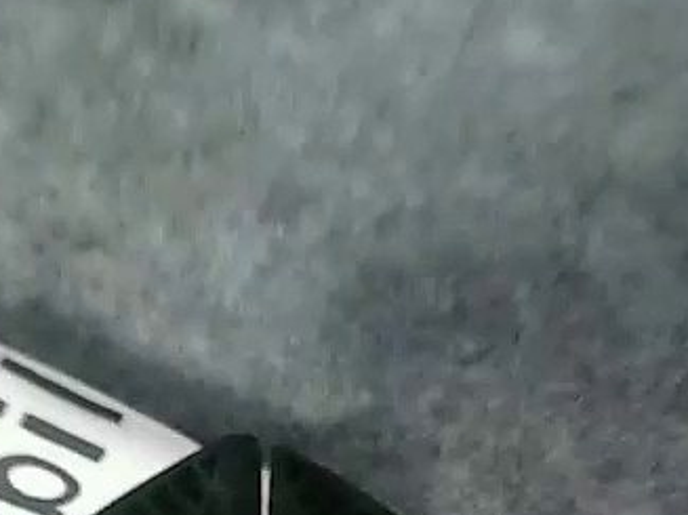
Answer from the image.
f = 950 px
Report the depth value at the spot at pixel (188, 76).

It's about 5.3 in away.

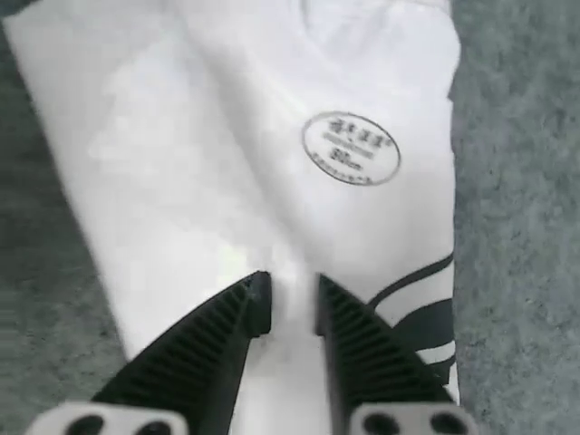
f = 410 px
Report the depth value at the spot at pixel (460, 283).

It's about 7.2 in away.

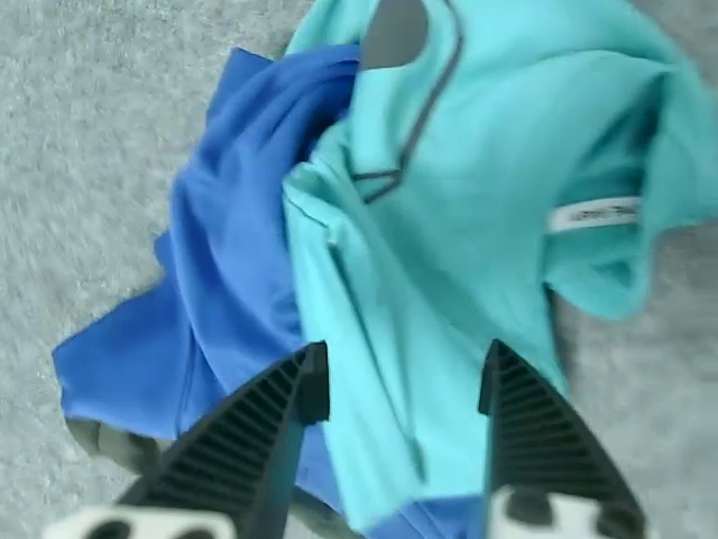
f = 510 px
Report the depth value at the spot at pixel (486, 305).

It's about 7.3 in away.

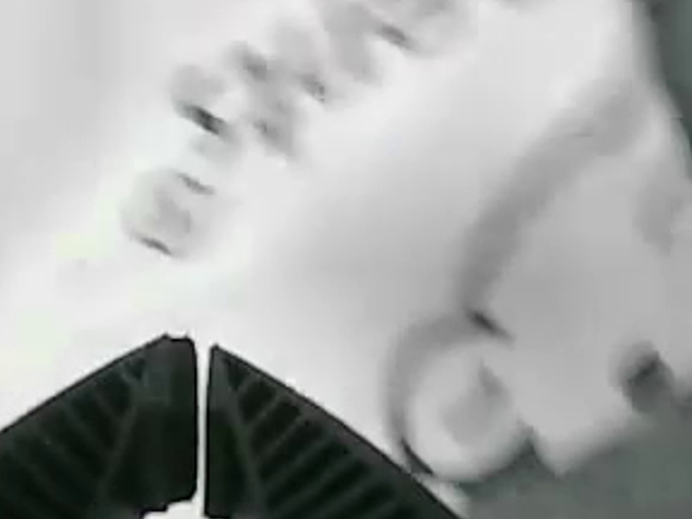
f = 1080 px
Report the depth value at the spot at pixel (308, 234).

It's about 7.2 in away.

